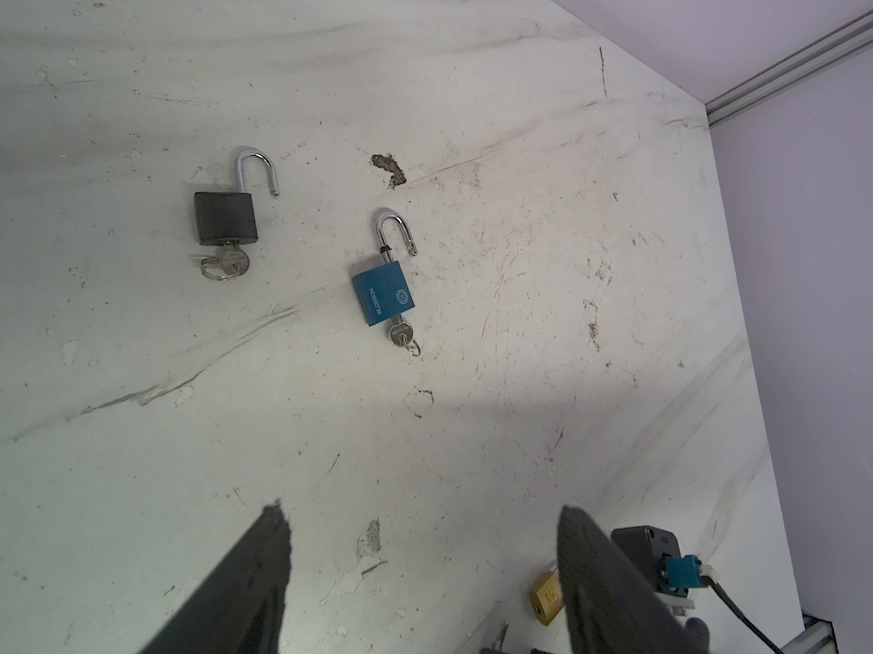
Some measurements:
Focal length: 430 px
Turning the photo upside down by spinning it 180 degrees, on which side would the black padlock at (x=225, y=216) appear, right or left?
right

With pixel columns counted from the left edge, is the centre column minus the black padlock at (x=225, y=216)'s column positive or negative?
positive

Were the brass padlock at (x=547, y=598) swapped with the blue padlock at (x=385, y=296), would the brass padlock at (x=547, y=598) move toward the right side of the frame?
no

